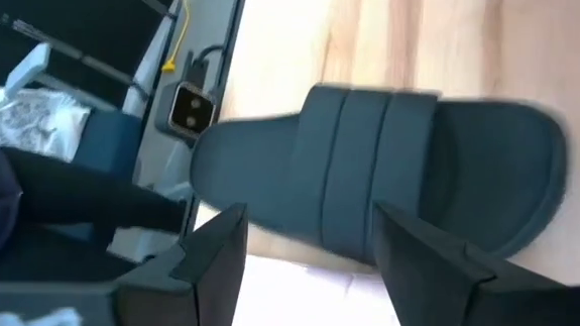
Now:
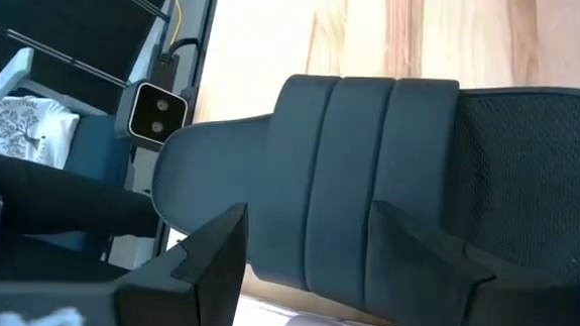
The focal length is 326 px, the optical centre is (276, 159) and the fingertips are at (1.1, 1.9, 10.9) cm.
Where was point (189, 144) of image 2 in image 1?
[224, 137]
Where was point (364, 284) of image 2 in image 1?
[365, 246]
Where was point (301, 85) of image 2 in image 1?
[321, 94]
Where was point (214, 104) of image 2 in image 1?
[239, 103]
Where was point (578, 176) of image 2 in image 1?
[522, 170]
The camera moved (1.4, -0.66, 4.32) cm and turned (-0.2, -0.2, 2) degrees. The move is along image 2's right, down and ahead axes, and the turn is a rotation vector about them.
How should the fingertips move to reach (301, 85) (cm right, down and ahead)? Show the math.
Same point in image 1: (321, 94)
Lens distortion: small
Without the rotation = (321, 94) rotated by (0.2, 0.2, -2) degrees = (320, 91)
Shift in x = 320 - 301 = 19 px
Pixels from centre = 320 - 276 = 44 px
Depth = (focal length · move right - pixels from centre · move ahead) / shift = (326 · 1.4 - 44 · 4.32) / 19 = (456.4 - 190.08) / 19 = 266.32 / 19 = 14.0 cm
Right of the camera = (x - centre x) · depth / focal length = (301 - 276) · 14.0 / 326 = 1.1 cm
Down from the camera = (y - centre y) · depth / focal length = (85 - 159) · 14.0 / 326 = -3.2 cm
Offset = (right, down, depth) - fingertips = (1.1, -3.2, 14.0) - (1.1, 1.9, 10.9) = (0.0, -5.1, 3.1) cm
Would the fingertips close on that exact spot? no
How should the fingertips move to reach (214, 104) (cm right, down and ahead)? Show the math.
Same point in image 1: (239, 103)
Lens distortion: small
Without the rotation = (239, 103) rotated by (0.2, 0.2, -2) degrees = (238, 103)
Shift in x = 238 - 214 = 24 px
Pixels from centre = 238 - 276 = -38 px
Depth = (focal length · move right - pixels from centre · move ahead) / shift = (326 · 1.4 - (-38) · 4.32) / 24 = (456.4 - (-164.16)) / 24 = 620.56 / 24 = 25.9 cm
Right of the camera = (x - centre x) · depth / focal length = (214 - 276) · 25.9 / 326 = -4.9 cm
Down from the camera = (y - centre y) · depth / focal length = (104 - 159) · 25.9 / 326 = -4.4 cm
Offset = (right, down, depth) - fingertips = (-4.9, -4.4, 25.9) - (1.1, 1.9, 10.9) = (-6.0, -6.3, 15.0) cm
Would the fingertips close on that exact spot? no
